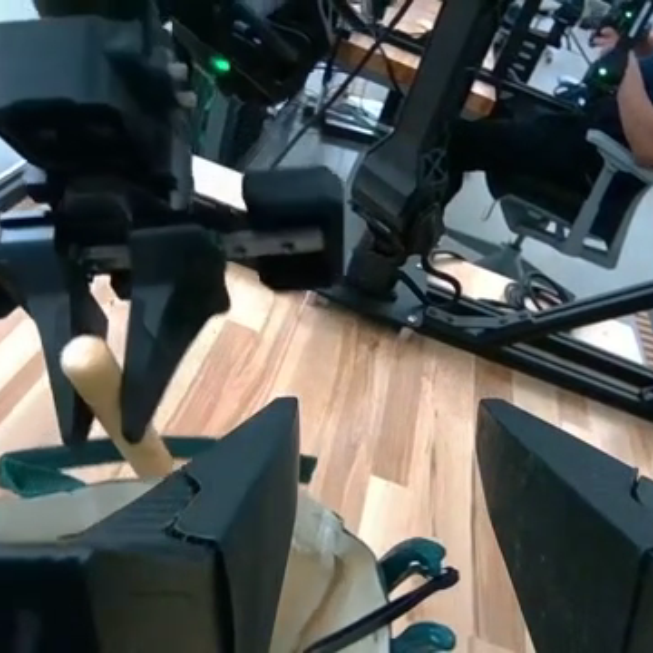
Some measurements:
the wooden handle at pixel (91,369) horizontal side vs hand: Left.
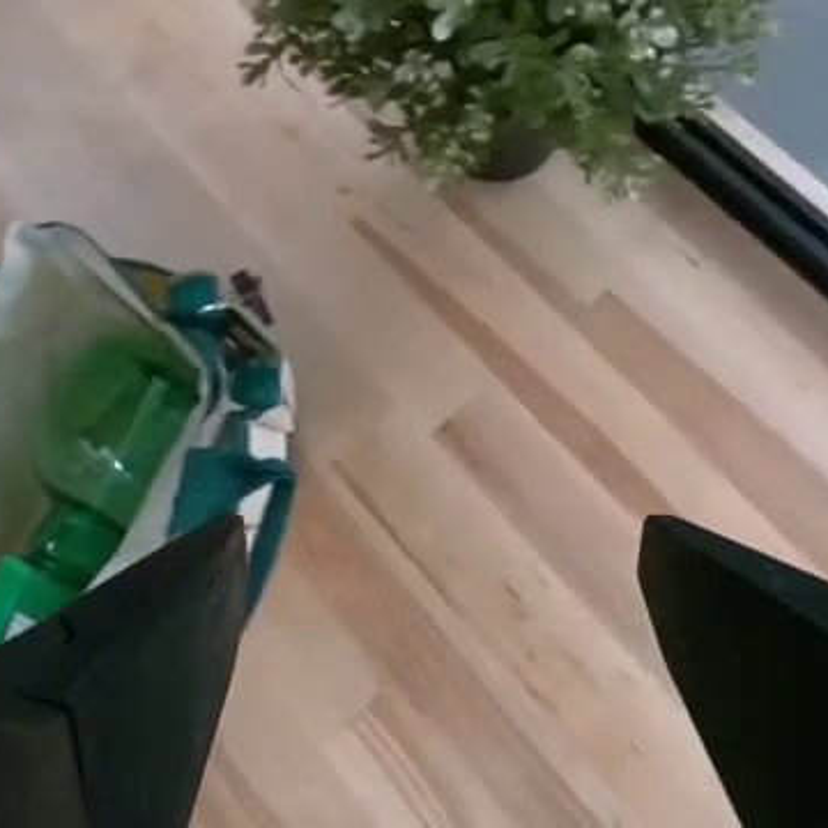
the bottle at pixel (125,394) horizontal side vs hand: Left.
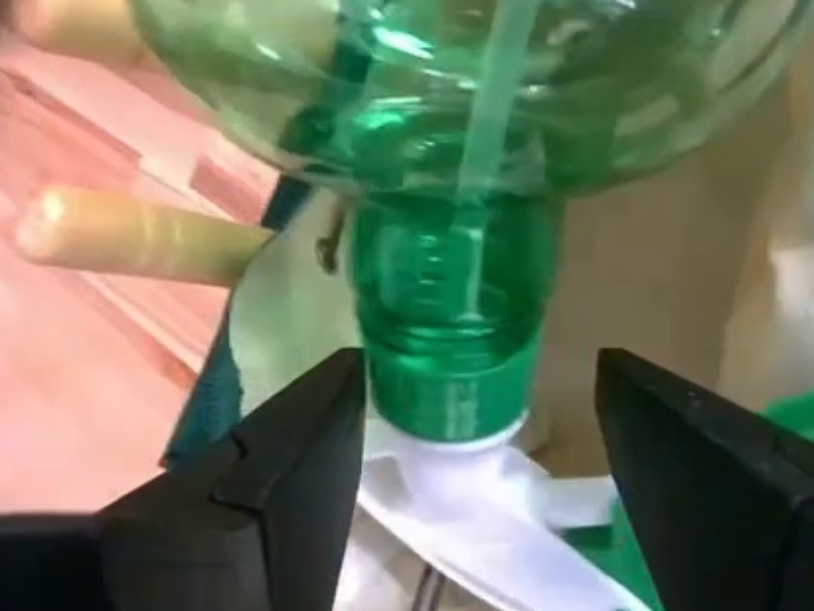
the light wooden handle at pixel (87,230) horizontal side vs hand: Left.
